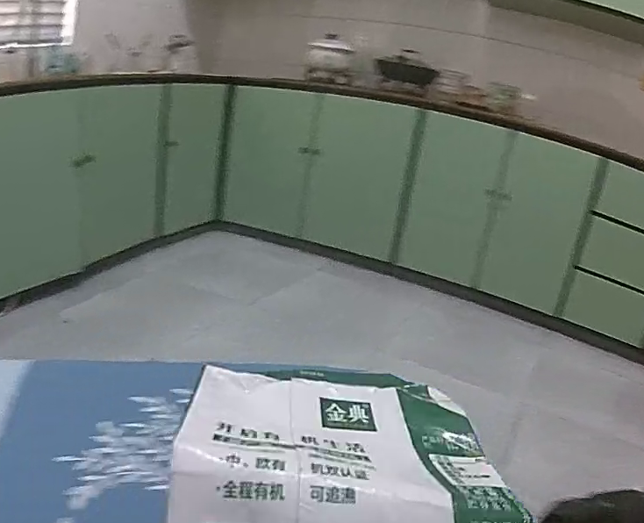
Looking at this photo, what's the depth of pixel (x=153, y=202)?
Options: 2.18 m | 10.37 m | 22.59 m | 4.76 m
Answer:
2.18 m
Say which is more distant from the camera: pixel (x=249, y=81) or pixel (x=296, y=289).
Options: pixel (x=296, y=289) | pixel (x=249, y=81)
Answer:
pixel (x=249, y=81)
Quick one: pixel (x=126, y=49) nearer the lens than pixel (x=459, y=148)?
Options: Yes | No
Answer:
No
